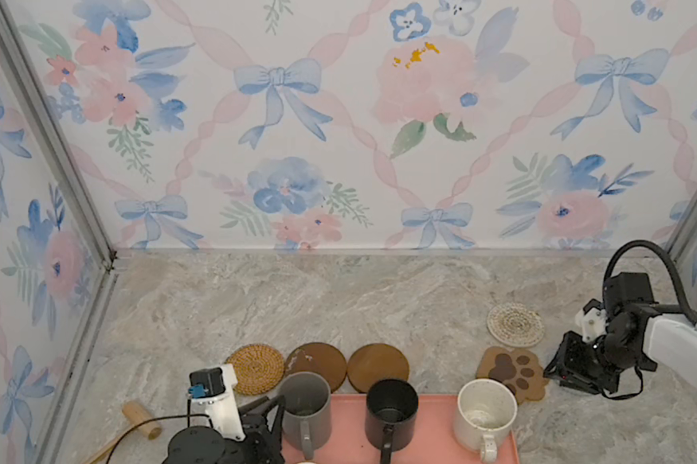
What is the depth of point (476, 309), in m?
1.145
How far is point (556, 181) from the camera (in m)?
1.135
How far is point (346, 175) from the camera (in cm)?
112.7
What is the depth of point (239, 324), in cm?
111.6
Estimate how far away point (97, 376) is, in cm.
104.5
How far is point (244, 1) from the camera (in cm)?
88.5
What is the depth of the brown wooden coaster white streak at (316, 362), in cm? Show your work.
True size ≈ 11.3 cm
Edge pixels: (287, 352), (346, 373)
Size in pixels = √((346 − 287)² + (373 − 352)²) = 63 px
Focal length ≈ 590 px
Distance from the camera = focal length × true size / size in pixels = 590 × 11.3 / 63 = 105.8 cm
